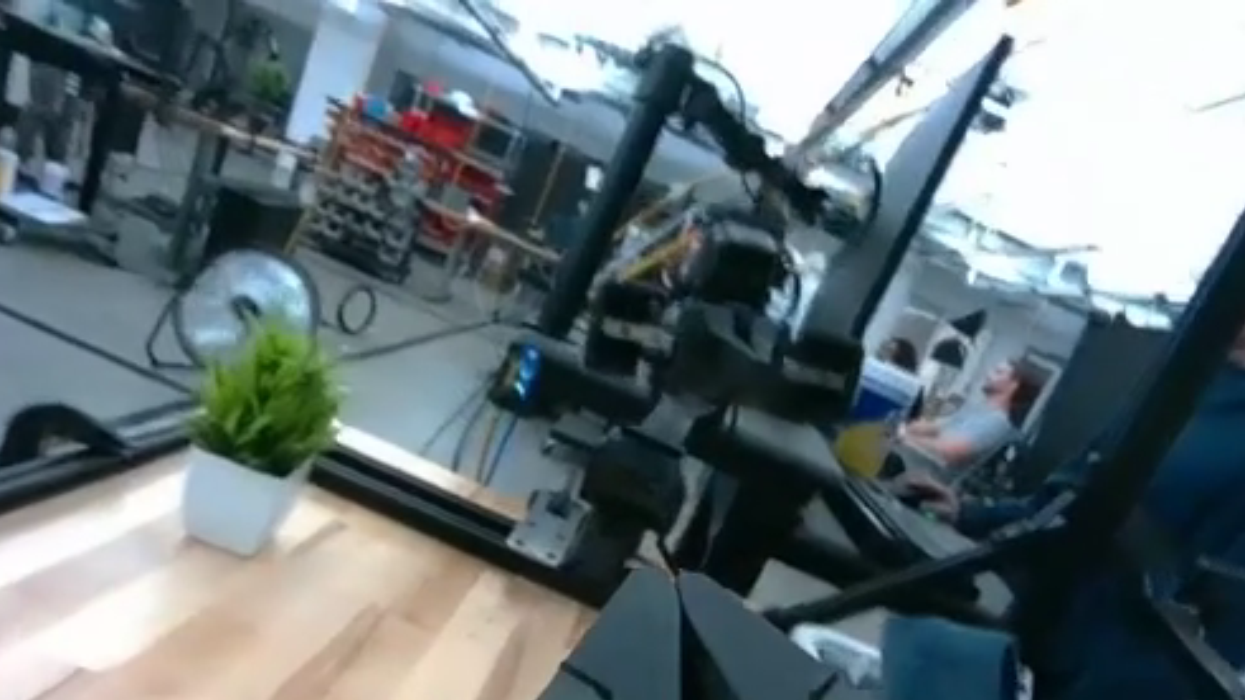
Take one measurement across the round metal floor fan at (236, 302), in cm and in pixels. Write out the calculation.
True size ≈ 52.1 cm
Edges: (174, 321), (310, 281)
Size in the image = √((310 − 174)² + (321 − 281)²) = 142 px
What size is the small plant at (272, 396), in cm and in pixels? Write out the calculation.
True size ≈ 9.8 cm
Edges: (248, 464), (296, 333)
Size in the image = √((296 − 248)² + (464 − 333)²) = 140 px
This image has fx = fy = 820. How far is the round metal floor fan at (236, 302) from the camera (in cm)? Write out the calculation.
Distance from the camera = focal length × true size / size in the image = 820 × 52.1 / 142 = 300.9 cm
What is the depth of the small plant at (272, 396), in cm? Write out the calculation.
Distance from the camera = focal length × true size / size in the image = 820 × 9.8 / 140 = 57.4 cm
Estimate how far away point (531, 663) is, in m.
0.601
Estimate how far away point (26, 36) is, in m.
3.644
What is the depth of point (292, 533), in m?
0.638
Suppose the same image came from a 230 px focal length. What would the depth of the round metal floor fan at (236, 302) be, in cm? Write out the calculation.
Distance from the camera = focal length × true size / size in the image = 230 × 52.1 / 142 = 84.4 cm
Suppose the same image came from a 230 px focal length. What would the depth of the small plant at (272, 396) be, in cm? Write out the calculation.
Distance from the camera = focal length × true size / size in the image = 230 × 9.8 / 140 = 16.1 cm
